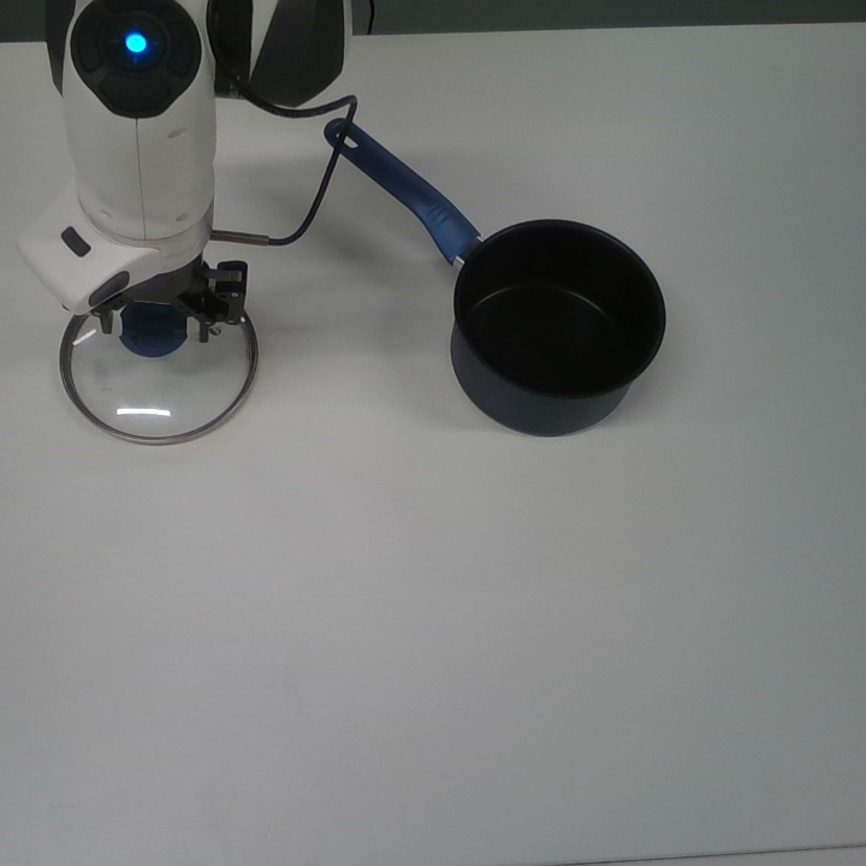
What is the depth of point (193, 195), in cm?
65.6
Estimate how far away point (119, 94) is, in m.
0.563
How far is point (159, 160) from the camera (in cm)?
59.6
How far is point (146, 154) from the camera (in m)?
0.587
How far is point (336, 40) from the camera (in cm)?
65.3
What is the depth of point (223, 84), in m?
0.663
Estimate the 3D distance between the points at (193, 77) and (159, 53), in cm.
2.1
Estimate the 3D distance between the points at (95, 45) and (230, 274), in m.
0.262
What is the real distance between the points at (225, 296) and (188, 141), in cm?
22.7
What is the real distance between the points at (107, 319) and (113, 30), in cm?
32.5
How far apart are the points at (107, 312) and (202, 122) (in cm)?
28.1
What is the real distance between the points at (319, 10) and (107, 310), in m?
0.312
